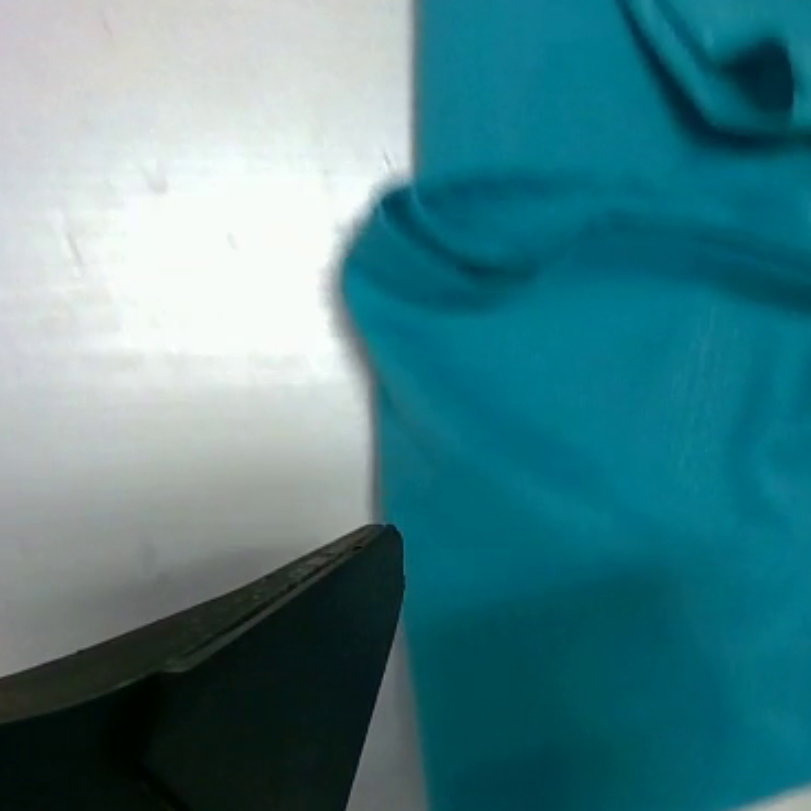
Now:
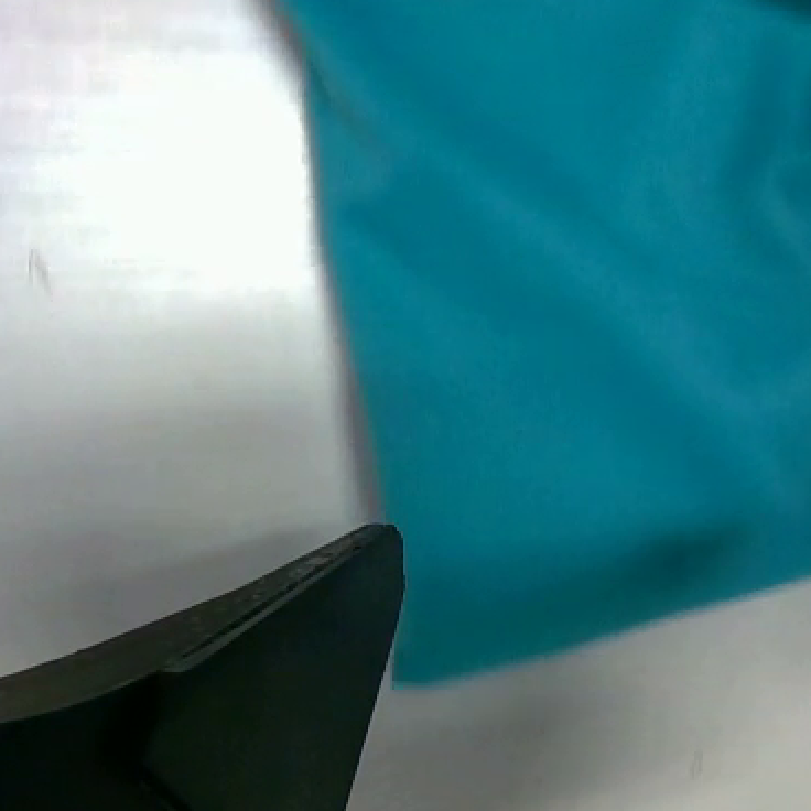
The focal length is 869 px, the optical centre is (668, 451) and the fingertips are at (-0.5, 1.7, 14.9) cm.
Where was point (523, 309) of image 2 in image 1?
[541, 567]
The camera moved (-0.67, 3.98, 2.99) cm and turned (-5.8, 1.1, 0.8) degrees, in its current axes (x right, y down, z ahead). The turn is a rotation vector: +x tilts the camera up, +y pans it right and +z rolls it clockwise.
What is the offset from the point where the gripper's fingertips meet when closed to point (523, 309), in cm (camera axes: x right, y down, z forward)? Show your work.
Match in image 1: (541, 567)
Lens distortion: small
Without the rotation = (541, 567) rotated by (5.8, -1.1, -0.8) degrees = (526, 480)
Parallax in y = 480 − 309 = 171 px
Pixels from centre = 480 − 451 = 29 px
Depth = (focal length × move down − pixels from centre × move ahead) ÷ parallax = (869 × 3.98 − 29 × 2.99) ÷ 171 = (3458.62 − 86.71) ÷ 171 = 3371.91 ÷ 171 = 19.7 cm
Right of the camera = (x − centre x) × depth ÷ focal length = (523 − 668) × 19.7 ÷ 869 = -3.3 cm
Down from the camera = (y − centre y) × depth ÷ focal length = (309 − 451) × 19.7 ÷ 869 = -3.2 cm
From the fingertips = (right, down, depth) − fingertips = (-3.3, -3.2, 19.7) − (-0.5, 1.7, 14.9) = (-2.8, -4.9, 4.8) cm
Between the fingers? no
